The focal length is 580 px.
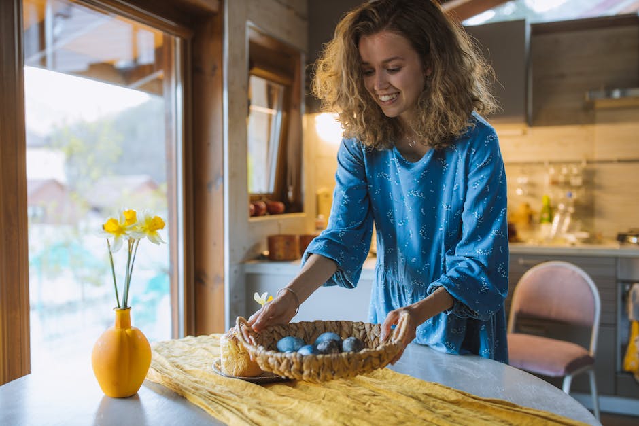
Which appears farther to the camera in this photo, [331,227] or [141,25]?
[141,25]

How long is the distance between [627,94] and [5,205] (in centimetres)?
313

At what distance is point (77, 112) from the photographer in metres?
2.51

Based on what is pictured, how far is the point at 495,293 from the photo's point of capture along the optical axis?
1.24 meters

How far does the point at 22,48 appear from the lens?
1.82 m

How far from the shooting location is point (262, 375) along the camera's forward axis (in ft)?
3.93

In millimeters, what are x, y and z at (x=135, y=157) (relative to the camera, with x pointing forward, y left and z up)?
(2889, 913, 277)

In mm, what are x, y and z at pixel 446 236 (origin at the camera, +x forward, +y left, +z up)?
(1395, -304, -57)

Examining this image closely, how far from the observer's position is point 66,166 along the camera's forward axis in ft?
8.63

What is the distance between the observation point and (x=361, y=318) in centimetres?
272

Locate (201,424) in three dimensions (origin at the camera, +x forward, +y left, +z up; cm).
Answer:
(99, 20, -36)

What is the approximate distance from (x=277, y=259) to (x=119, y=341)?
1.81 meters

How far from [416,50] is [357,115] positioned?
0.22 metres

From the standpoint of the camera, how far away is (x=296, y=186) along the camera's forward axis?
3.54 meters

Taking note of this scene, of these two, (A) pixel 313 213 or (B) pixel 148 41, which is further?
(A) pixel 313 213

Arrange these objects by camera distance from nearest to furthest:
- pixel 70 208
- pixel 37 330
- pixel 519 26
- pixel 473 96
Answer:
pixel 473 96
pixel 37 330
pixel 70 208
pixel 519 26

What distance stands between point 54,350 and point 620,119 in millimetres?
3404

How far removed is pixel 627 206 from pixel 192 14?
282cm

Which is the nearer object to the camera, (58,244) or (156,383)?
(156,383)

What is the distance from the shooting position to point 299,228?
11.6 feet

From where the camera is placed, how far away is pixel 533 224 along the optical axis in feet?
12.4

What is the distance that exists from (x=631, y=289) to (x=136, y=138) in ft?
8.64

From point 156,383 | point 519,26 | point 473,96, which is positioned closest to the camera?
point 156,383
